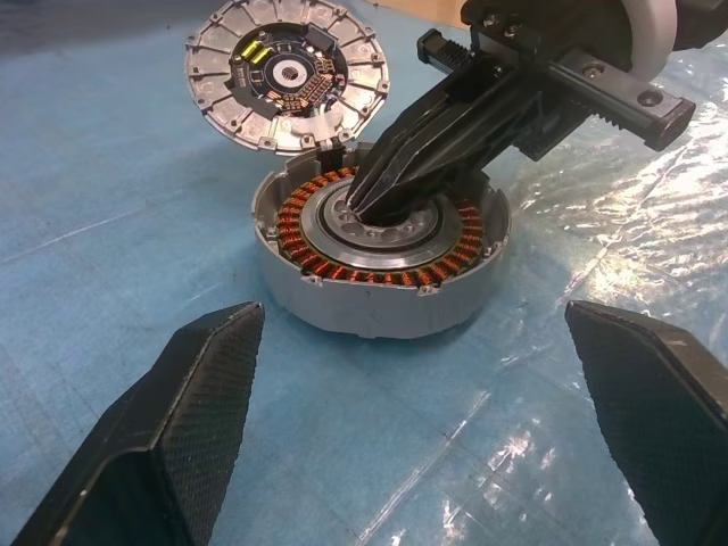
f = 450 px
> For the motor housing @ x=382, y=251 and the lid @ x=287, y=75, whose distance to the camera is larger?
The lid
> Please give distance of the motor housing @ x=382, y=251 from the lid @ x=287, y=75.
Approx. 0.106 metres
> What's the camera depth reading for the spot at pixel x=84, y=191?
Approx. 0.233 metres
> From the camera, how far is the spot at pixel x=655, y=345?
Approx. 0.072 metres
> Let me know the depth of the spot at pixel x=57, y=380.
Approx. 0.150 metres
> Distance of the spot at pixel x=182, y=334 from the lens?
Approx. 0.080 metres
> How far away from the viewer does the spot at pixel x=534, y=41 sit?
Approx. 0.137 metres
